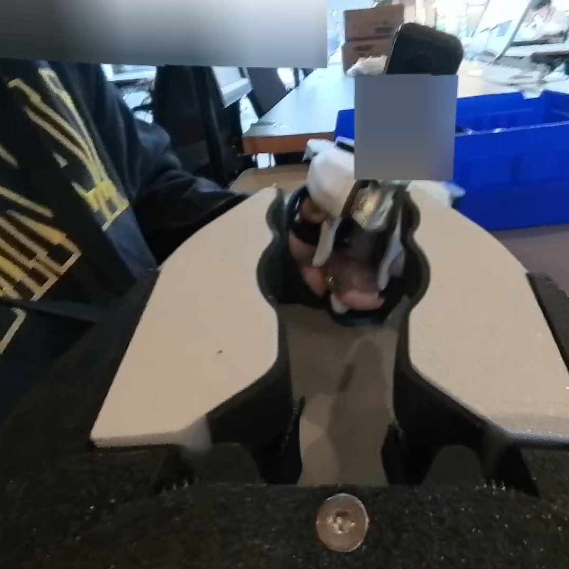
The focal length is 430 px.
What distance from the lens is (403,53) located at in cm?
24.1

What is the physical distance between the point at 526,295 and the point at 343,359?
0.202 metres

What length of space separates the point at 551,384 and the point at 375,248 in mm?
174

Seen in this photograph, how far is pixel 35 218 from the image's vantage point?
216 millimetres

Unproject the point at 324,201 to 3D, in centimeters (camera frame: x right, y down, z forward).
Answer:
(1.7, -3.5, 17.0)

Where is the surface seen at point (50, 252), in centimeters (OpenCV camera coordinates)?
(-10.7, -1.8, 21.7)

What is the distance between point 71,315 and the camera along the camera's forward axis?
186 millimetres

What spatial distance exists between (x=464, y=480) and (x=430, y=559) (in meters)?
0.012

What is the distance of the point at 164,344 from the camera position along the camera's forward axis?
80mm

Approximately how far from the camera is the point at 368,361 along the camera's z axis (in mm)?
271

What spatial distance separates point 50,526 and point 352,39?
212.2 cm

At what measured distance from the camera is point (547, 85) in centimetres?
90.0

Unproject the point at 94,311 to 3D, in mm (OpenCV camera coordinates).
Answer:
(-76, 8, 193)

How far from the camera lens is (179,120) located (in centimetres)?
113.1

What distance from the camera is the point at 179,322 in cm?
8.4

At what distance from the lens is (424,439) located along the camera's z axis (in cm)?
7.4
